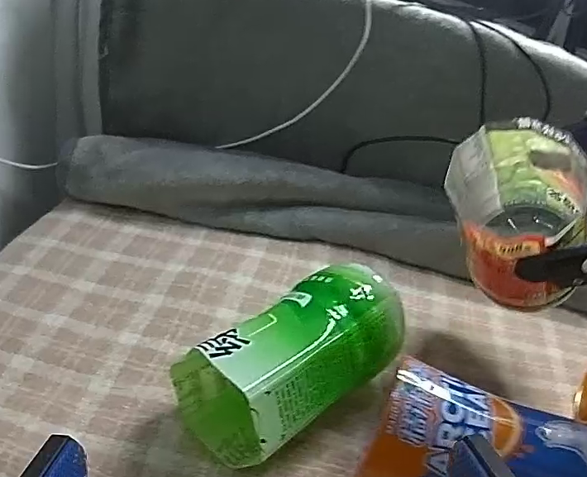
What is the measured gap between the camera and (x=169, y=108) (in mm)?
424

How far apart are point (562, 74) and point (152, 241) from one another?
35.1 cm

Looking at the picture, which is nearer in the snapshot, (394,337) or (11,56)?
(394,337)

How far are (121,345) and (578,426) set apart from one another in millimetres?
246

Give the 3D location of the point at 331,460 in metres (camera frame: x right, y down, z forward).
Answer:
(0.020, 0.109, 0.234)

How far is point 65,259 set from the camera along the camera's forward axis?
1.097 feet

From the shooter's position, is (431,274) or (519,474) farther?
(431,274)

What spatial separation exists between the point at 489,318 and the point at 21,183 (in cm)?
41.7

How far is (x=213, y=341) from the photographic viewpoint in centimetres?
21.0

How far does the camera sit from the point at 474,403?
0.670 ft

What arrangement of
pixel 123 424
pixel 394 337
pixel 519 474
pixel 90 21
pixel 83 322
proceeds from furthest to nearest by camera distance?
pixel 90 21
pixel 83 322
pixel 394 337
pixel 123 424
pixel 519 474

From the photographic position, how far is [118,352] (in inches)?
10.65

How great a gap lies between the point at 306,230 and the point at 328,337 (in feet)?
0.582

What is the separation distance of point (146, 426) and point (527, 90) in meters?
0.363

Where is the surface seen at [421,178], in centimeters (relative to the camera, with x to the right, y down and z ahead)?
(10.7, -5.2, 41.9)

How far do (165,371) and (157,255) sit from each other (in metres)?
0.115

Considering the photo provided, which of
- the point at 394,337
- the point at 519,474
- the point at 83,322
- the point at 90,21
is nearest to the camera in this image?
the point at 519,474

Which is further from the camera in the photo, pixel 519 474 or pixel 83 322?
pixel 83 322

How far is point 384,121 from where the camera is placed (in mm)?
402

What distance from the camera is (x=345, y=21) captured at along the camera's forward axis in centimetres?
36.9

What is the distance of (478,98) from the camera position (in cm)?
37.8

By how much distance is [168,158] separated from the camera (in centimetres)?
39.3

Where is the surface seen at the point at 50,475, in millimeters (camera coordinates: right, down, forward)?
(-49, 47, 87)
